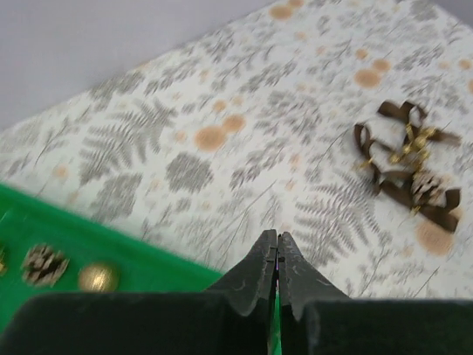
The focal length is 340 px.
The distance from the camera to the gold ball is 13 in.
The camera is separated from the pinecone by 13 in.
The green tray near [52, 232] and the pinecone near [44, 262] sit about 2 in from each other.
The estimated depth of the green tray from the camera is 15 in.
